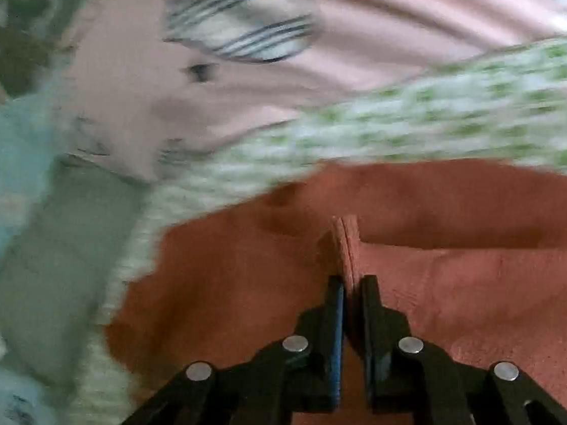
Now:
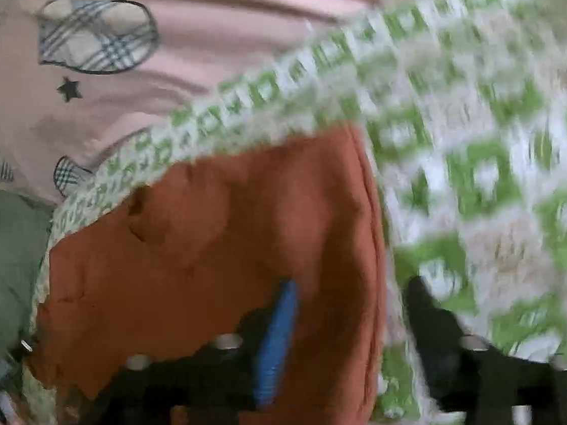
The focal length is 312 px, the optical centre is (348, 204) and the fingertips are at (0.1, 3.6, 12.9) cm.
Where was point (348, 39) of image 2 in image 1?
[507, 68]
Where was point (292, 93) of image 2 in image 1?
[455, 112]
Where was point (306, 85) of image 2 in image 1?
[469, 107]
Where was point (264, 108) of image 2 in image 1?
[426, 122]
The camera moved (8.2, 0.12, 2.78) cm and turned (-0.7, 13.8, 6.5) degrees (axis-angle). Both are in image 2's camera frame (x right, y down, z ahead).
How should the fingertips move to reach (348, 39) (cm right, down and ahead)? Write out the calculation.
Same point in image 1: (507, 68)
Lens distortion: too large to triangulate
Estimated depth ≈ 28.1 cm
Right of the camera ≈ 0.0 cm
Down from the camera ≈ -16.6 cm
Offset = (right, down, depth) − fingertips = (0.0, -16.6, 28.1) − (0.1, 3.6, 12.9) = (-0.1, -20.2, 15.2) cm
Between the fingers? no
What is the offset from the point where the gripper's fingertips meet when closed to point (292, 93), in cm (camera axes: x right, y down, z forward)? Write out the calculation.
Same point in image 1: (455, 112)
Lens distortion: too large to triangulate
Estimated depth ≈ 29.1 cm
Right of the camera ≈ -5.6 cm
Down from the camera ≈ -11.0 cm
Offset = (right, down, depth) − fingertips = (-5.6, -11.0, 29.1) − (0.1, 3.6, 12.9) = (-5.7, -14.6, 16.2) cm
Between the fingers? no
